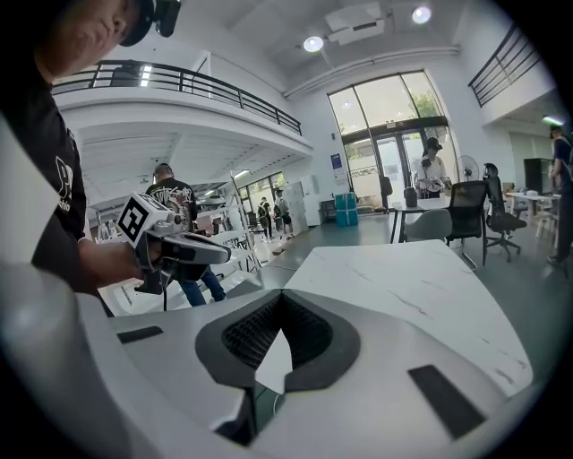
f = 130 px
Estimate depth: point (200, 176).
3.95m.
Which lies at the greater depth: point (308, 219) or point (230, 127)?
Probably point (308, 219).
How much farther from the viewer is point (301, 257) than point (181, 271)?
Roughly 2.24m.
What is the true 3D distance from point (308, 219) to point (385, 234)?
2.57m or so.
How much distance separates the camera from point (278, 116)?
About 3.24m.
How far off is point (385, 234) from whoever took this picture?
Roughly 2.38m.
